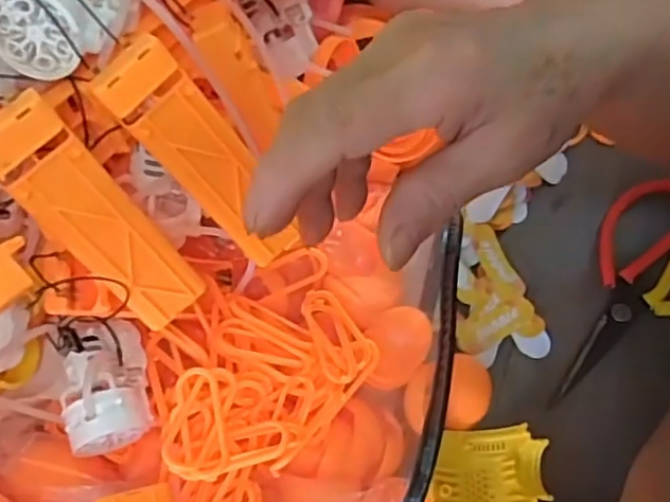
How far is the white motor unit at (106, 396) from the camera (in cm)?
32.5
